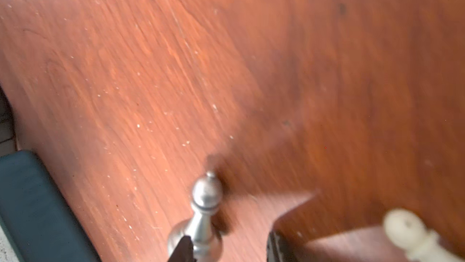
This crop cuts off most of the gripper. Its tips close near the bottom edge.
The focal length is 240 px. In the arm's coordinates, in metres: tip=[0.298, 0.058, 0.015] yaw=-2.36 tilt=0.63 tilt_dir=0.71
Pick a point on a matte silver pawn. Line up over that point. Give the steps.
Matte silver pawn: at (208, 192)
Spot straight below the gripper: (247, 236)
Gap right in the image ≈ -0.014 m
Gap up in the image ≈ 0.020 m
Image right, in the arm's axes = (cos(yaw), sin(yaw)) = (cos(-2.36), sin(-2.36)) = (-0.710, -0.704)
Image up, in the arm's axes = (-sin(yaw), cos(yaw)) = (0.704, -0.710)
Move = gap right × image right + gap up × image up = -0.014 × (-0.710, -0.704) + 0.020 × (0.704, -0.710) = (0.024, -0.004) m
Goal = tip + move = (0.298, 0.058) + (0.024, -0.004) = (0.322, 0.054) m
Distance to move = √(0.024² + (-0.004)²) = 0.024 m
Already lined up (within 0.02 m)? 0.024 ≥ 0.02, so no
